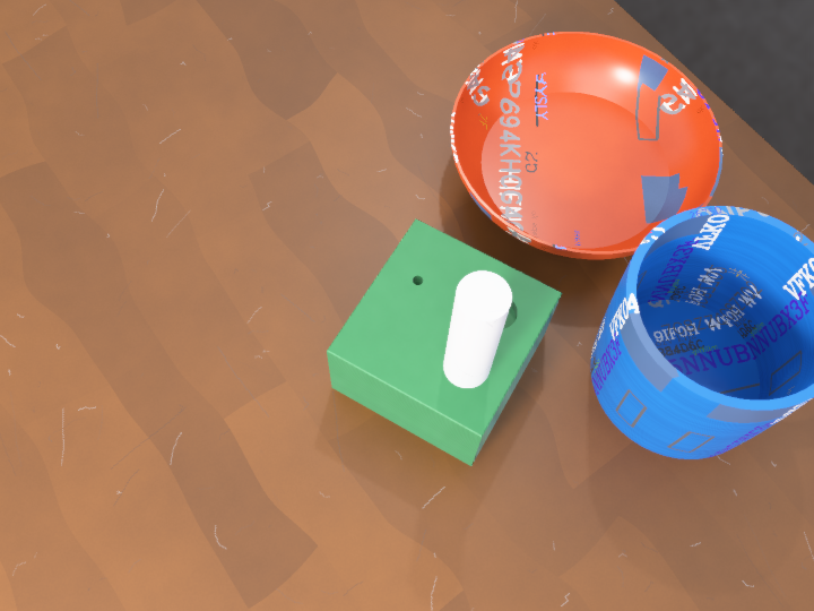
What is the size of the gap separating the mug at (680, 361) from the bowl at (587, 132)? 0.3 inches
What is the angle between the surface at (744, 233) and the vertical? 1°
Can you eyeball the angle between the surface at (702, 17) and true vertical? 0°
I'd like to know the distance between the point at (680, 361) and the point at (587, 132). 5.0 inches
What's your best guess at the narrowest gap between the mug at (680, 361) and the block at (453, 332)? 0.8 inches
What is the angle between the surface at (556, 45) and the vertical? 20°
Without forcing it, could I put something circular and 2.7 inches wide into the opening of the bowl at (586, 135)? Yes
